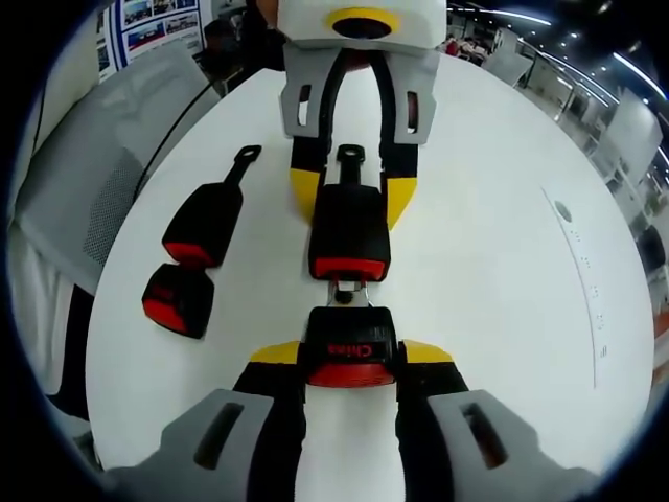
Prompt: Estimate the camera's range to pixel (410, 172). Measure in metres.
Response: 0.139

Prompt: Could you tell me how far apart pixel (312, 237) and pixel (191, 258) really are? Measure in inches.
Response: 3.6

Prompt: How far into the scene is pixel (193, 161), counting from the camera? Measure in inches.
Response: 9.0

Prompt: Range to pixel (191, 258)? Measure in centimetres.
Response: 13.6

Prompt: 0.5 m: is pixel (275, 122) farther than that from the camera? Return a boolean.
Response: false

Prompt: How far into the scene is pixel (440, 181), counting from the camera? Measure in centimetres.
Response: 21.7

